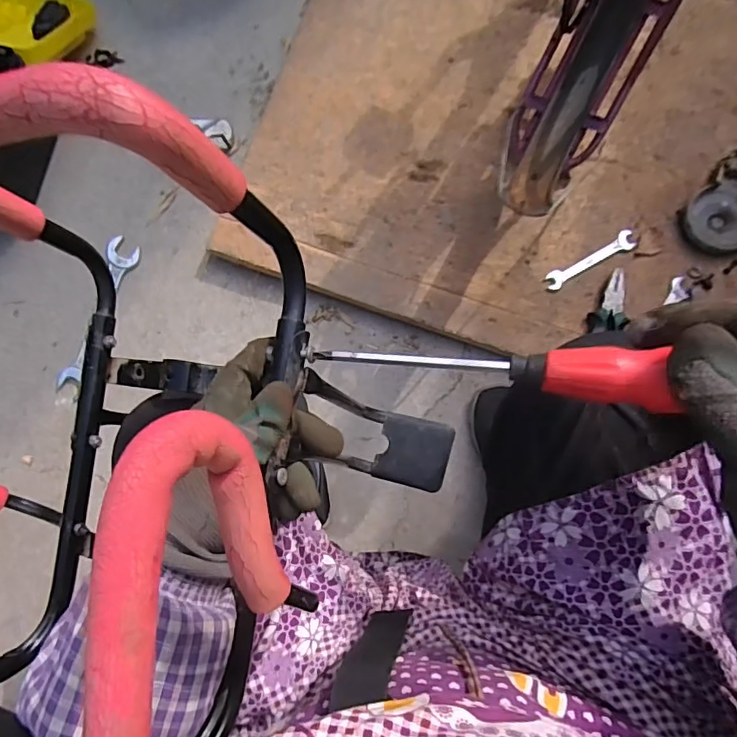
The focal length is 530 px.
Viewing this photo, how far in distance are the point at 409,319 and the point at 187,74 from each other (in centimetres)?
61.3

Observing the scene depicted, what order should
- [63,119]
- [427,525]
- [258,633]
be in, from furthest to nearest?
1. [427,525]
2. [258,633]
3. [63,119]

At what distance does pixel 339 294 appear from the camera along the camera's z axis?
0.882 metres

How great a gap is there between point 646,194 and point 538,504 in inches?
28.28

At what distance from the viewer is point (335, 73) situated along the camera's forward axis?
0.989m

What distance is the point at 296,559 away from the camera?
40.0 cm

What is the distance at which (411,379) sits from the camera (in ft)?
2.923

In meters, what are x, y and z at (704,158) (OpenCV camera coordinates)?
(0.504, -0.306, 0.992)

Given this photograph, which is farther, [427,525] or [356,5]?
[356,5]

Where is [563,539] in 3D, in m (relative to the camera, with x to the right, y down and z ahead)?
(0.138, 0.130, 0.399)

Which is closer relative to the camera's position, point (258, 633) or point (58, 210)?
point (258, 633)

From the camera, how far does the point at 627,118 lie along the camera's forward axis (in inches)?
38.94

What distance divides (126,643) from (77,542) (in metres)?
0.306

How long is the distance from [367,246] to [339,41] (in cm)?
36.7

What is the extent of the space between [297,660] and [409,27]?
1033mm

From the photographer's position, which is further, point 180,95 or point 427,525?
point 180,95

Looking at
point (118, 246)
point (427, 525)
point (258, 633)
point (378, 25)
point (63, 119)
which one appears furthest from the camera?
point (378, 25)

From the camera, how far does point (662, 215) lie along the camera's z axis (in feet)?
3.147

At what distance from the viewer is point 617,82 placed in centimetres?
95.8

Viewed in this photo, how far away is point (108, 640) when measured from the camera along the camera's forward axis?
14.2 cm

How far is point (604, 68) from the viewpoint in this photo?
2.827 feet

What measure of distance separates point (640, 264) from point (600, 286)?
7.8cm

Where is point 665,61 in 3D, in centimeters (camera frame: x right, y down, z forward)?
(44.8, -46.4, 102.2)
